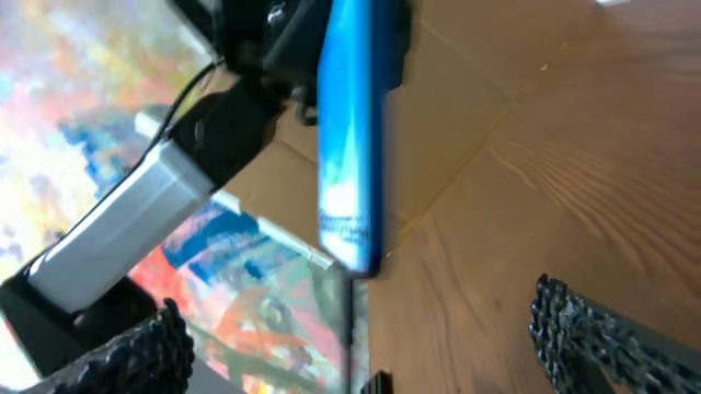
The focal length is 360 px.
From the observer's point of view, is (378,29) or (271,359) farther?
(271,359)

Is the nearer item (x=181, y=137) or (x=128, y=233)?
(x=181, y=137)

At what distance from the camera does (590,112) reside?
0.54 meters

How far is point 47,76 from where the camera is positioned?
2.697 ft

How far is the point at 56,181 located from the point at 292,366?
0.83 m

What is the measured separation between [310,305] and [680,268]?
0.86m

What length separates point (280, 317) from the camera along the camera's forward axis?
3.425ft

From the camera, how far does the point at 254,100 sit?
25.6 centimetres

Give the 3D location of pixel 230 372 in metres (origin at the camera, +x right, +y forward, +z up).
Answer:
(-0.373, 1.130, -0.568)

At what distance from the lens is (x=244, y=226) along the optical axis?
952 millimetres

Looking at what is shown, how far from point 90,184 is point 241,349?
634 mm

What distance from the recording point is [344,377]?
1.09 m

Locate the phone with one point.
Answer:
(351, 130)

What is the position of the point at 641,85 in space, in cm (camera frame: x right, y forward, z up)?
(39.9, 47.7, 14.9)

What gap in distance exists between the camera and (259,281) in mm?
1008

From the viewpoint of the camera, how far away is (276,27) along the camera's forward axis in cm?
14.6

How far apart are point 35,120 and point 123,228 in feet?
2.78

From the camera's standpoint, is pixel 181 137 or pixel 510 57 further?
pixel 510 57

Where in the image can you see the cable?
(348, 327)
